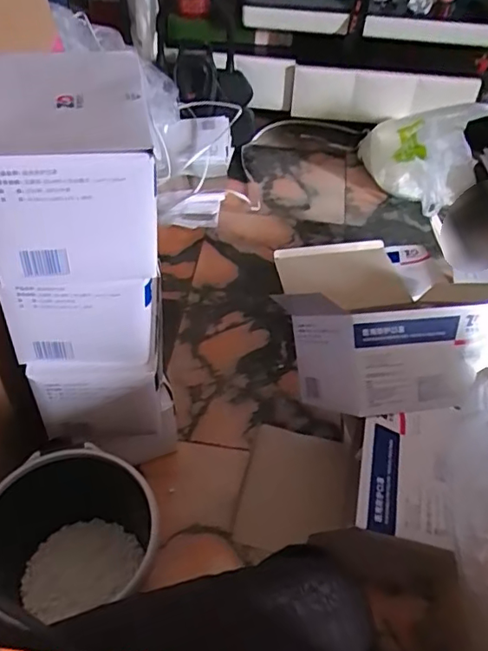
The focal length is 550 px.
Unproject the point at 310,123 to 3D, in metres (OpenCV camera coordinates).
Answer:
(0.230, -0.697, 1.919)

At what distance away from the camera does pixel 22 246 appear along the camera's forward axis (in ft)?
2.061

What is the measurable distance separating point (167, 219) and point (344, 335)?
2.307 feet

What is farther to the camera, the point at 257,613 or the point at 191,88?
the point at 191,88

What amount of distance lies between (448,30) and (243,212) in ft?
2.931

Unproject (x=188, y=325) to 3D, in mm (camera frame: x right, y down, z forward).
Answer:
(-132, -1, 1310)

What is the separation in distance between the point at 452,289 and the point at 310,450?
427mm

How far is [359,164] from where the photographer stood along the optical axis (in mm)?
1835

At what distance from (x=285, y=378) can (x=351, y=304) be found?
0.217 m

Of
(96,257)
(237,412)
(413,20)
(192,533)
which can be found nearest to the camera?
(96,257)

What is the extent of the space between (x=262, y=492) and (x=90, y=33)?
146.8 centimetres

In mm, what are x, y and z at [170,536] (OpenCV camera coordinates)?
(-132, 378, 989)

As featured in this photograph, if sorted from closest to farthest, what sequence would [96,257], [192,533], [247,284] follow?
[96,257]
[192,533]
[247,284]

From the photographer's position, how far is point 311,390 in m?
1.069

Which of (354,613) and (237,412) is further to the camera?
(237,412)

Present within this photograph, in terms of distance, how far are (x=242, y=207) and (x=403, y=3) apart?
0.916m

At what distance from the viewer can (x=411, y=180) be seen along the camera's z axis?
164.8cm

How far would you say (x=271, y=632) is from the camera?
0.430 metres

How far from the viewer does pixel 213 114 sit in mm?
1709

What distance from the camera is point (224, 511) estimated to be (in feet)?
3.335

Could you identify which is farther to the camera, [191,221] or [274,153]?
[274,153]

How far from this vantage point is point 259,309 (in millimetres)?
1378

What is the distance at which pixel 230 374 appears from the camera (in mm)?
1240
